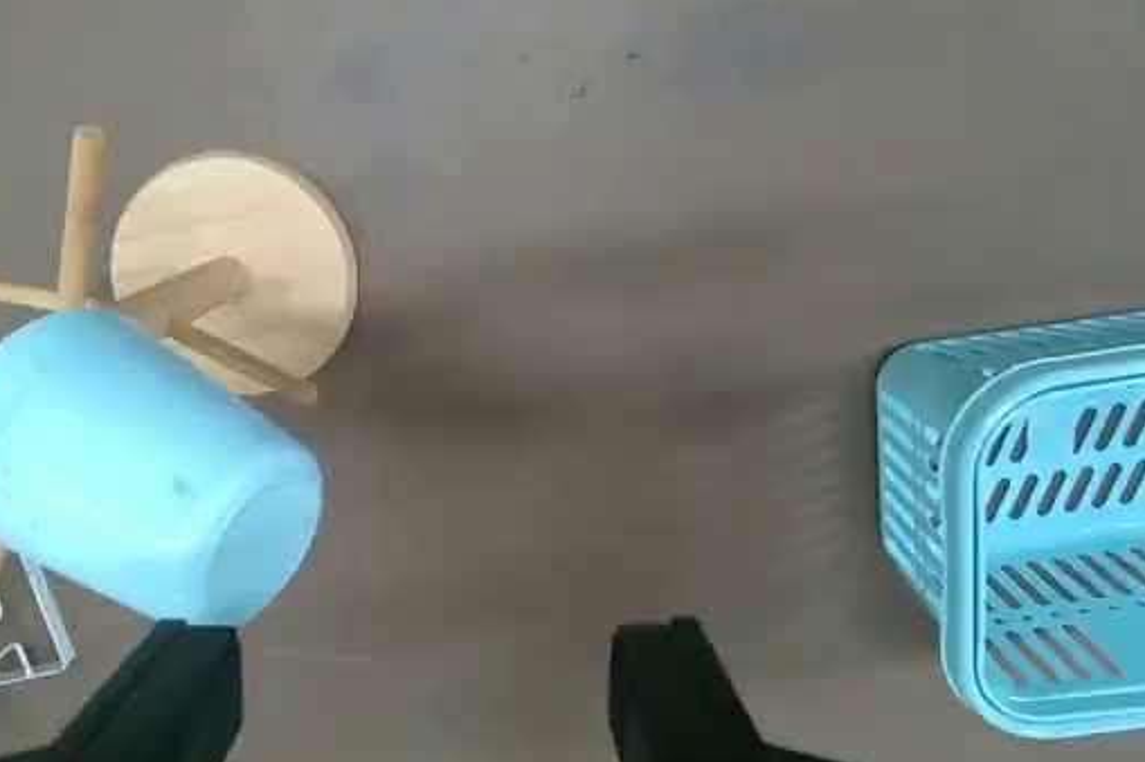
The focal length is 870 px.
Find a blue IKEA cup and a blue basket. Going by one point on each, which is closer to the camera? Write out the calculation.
Blue IKEA cup: at (97, 455), depth ≈ 22.5 cm
Blue basket: at (1042, 443), depth ≈ 56.4 cm
Compare the depths: 22.5 < 56.4
Closer: blue IKEA cup
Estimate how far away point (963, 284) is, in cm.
54.2
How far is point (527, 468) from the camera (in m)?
0.574
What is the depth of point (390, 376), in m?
0.559
